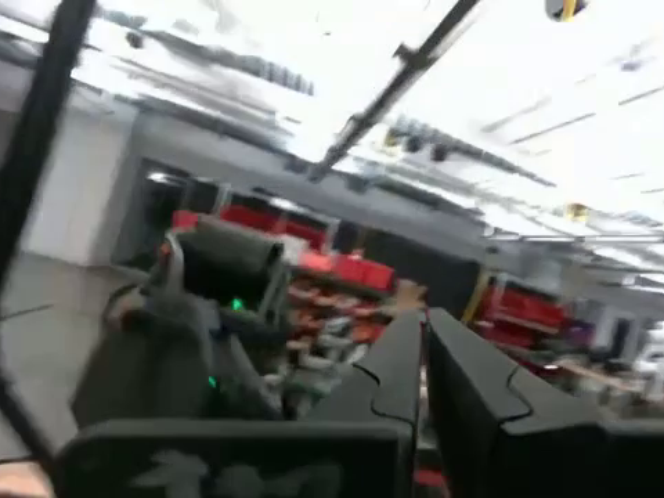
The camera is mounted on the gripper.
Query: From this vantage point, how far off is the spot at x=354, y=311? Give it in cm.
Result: About 228.9 centimetres
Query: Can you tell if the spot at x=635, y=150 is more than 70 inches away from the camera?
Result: Yes
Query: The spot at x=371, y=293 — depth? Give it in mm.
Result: About 2316 millimetres
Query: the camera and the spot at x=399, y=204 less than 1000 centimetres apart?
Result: Yes
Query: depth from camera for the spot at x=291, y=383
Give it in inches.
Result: About 89.2 inches
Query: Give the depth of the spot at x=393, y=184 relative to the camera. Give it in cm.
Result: About 508.8 centimetres
